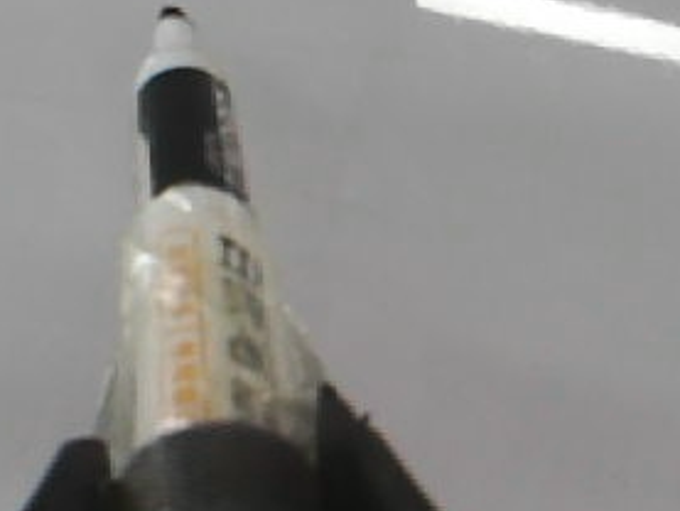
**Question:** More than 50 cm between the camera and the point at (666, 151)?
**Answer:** no

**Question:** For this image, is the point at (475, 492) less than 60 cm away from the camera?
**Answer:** yes

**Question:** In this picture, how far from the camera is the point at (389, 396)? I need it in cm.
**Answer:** about 27.4 cm

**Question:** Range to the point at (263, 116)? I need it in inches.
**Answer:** about 10.6 in

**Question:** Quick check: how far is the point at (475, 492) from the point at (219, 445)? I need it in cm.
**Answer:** about 17.8 cm

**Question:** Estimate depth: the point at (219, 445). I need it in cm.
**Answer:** about 10.5 cm

